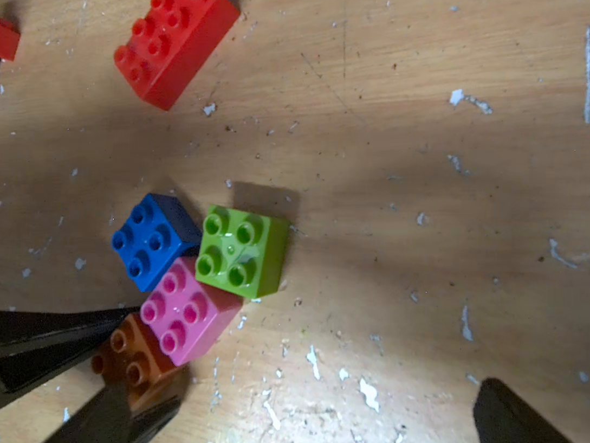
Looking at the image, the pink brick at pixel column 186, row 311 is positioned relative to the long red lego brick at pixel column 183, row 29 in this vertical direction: down.
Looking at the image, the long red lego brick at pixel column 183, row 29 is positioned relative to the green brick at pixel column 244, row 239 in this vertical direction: up.
